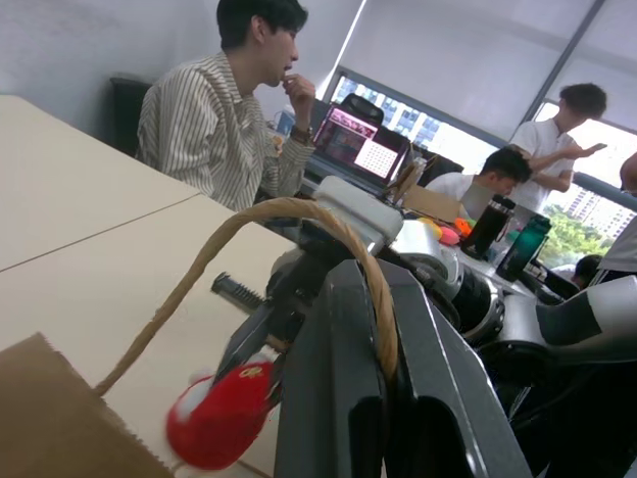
### Is the point at (235, 80) at less than 200 cm from the camera? (Y/N)
Y

### Is the point at (256, 44) at less than 200 cm from the camera? (Y/N)
Y

### Is the point at (564, 323) at less than 70 cm from the camera? (Y/N)
Y

### Is the point at (557, 306) at less than 90 cm from the camera? (Y/N)
Y

### Is the point at (515, 320) at less than 51 cm from the camera? (Y/N)
Y

### Is the point at (247, 89) at less than 200 cm from the camera? (Y/N)
Y

